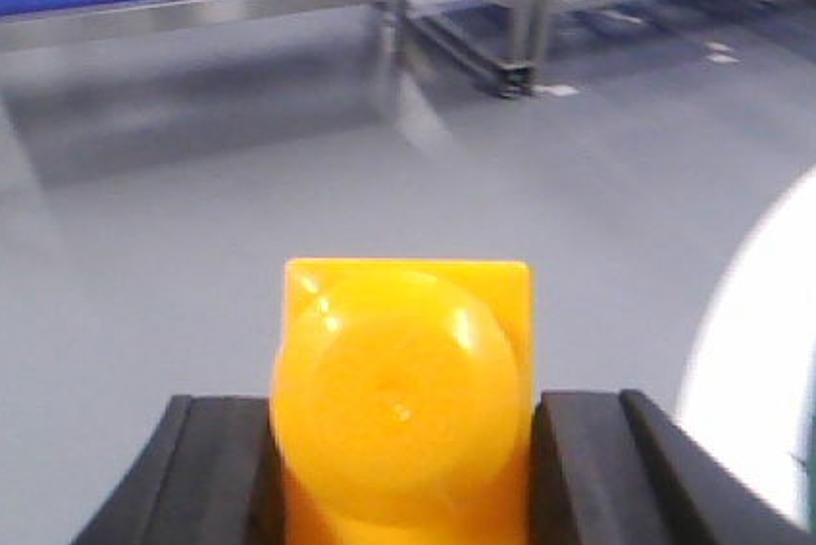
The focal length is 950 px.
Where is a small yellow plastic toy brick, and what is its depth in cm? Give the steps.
Position in the image: (399, 409)
Edge pixels: (285, 481), (523, 482)
Size in the image = √((523 - 285)² + (482 - 481)²) = 238 px
Real size ≈ 2.6 cm
Distance from the camera = focal length × real size / size in the image = 950 × 2.6 / 238 = 10.4 cm
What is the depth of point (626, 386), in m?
1.583
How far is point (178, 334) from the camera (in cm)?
170.3
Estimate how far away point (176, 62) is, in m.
2.621
